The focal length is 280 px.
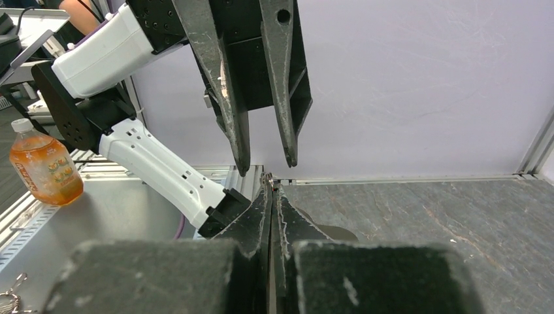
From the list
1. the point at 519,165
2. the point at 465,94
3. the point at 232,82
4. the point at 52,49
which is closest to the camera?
the point at 232,82

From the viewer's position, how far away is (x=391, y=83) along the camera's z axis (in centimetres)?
64.5

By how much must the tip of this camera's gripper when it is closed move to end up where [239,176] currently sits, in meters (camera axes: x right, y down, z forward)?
(-0.092, 0.031, 0.582)

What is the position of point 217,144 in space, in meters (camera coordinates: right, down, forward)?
(-0.152, -0.034, 0.738)

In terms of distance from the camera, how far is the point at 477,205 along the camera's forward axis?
2.044 ft

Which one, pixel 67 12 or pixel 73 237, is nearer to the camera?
pixel 67 12

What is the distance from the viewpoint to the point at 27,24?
1.414 feet

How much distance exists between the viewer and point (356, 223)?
0.59 m

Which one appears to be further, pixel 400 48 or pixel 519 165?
pixel 519 165

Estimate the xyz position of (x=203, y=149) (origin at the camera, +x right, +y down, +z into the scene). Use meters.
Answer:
(-0.191, -0.022, 0.748)

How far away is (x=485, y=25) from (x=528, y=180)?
394 mm

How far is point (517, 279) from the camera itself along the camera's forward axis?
47.4 centimetres

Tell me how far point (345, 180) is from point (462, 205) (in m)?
0.26

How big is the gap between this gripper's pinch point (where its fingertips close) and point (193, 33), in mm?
97

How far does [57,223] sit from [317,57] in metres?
0.67

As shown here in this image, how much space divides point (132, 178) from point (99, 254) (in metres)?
0.79

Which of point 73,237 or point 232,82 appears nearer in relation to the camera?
point 232,82

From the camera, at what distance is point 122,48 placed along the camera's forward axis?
309 mm

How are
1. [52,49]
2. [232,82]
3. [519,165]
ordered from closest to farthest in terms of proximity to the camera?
[232,82] < [52,49] < [519,165]

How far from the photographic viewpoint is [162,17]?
26.1 cm

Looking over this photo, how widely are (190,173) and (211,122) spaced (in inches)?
11.53

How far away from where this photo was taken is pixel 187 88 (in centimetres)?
65.5

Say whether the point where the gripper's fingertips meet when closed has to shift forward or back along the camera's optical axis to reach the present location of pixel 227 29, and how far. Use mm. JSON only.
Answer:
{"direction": "forward", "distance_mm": 29}

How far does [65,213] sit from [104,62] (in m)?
0.47

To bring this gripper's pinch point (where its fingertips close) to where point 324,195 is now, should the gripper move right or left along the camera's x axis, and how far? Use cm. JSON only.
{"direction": "right", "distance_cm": 11.6}

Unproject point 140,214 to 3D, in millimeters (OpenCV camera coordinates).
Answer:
(-301, 125, 626)

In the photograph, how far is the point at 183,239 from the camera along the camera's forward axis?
0.56 m
